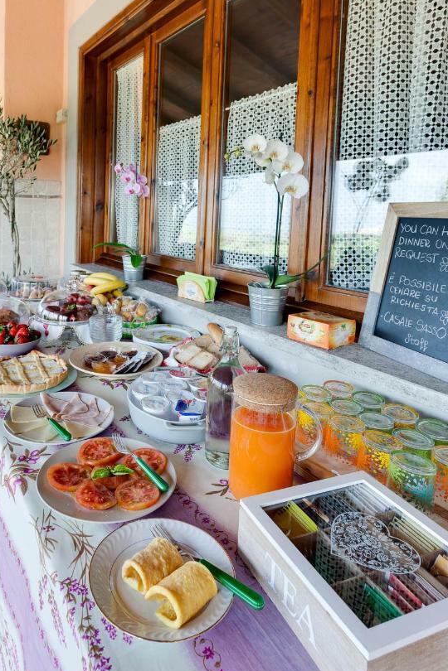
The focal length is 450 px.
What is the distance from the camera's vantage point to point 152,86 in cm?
202

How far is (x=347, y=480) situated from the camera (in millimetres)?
627

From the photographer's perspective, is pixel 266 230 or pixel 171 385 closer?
pixel 171 385

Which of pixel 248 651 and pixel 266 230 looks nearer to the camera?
pixel 248 651

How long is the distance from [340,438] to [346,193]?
69cm

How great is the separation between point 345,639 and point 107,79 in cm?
275

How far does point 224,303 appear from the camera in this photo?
60.6 inches

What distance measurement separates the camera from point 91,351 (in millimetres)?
1368

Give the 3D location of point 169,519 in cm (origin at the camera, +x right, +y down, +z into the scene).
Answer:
(-8, 26, 64)

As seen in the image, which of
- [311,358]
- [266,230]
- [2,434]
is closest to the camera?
[2,434]

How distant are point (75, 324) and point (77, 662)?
45.9 inches

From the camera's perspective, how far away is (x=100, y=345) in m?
1.41

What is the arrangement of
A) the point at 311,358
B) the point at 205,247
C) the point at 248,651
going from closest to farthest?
1. the point at 248,651
2. the point at 311,358
3. the point at 205,247

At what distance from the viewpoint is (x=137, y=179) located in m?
1.90

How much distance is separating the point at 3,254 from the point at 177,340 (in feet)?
5.88

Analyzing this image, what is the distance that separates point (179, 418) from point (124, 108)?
2001mm

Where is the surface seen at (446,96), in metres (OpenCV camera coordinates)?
(0.47, -0.51, 0.94)

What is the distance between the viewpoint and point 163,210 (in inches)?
79.1

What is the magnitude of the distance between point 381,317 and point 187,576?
0.70 m

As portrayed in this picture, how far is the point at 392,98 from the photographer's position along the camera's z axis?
3.44 ft

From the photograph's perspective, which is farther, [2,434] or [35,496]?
[2,434]

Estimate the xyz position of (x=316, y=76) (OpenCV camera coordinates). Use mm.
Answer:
(253, -708, 1217)

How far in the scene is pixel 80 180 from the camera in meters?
2.56
